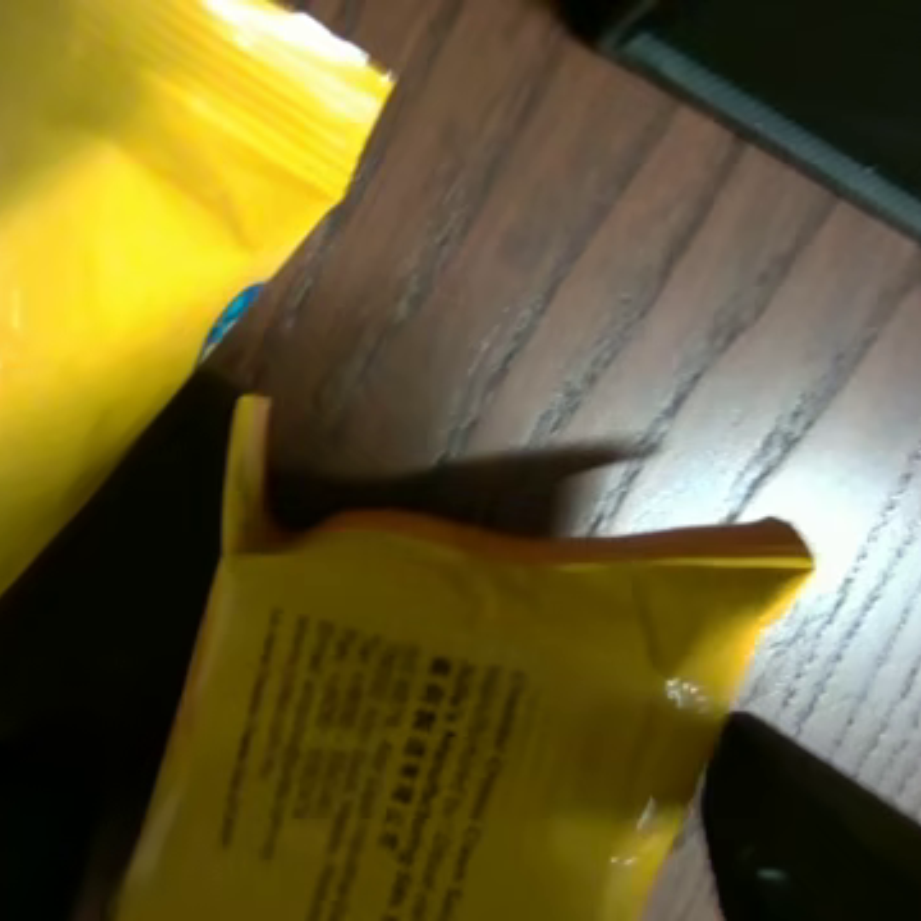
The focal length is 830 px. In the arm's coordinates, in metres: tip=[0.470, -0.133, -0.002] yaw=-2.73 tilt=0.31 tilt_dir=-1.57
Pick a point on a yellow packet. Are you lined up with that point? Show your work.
Yellow packet: at (456, 699)
Spot straight below the gripper: (383, 755)
Error right in the image ≈ 0.004 m
Error up in the image ≈ 0.017 m
Image right, in the arm's axes = (cos(yaw), sin(yaw)) = (cos(-2.73), sin(-2.73)) = (-0.916, -0.400)
Image up, in the arm's axes = (-sin(yaw), cos(yaw)) = (0.400, -0.916)
Move = error right × image right + error up × image up = 0.004 × (-0.916, -0.400) + 0.017 × (0.400, -0.916) = (0.003, -0.017) m
Goal = tip + move = (0.470, -0.133) + (0.003, -0.017) = (0.473, -0.150) m
Length of the move = √(0.003² + (-0.017)²) = 0.017 m
Lined up (within 0.02 m)? 0.017 < 0.02, so yes
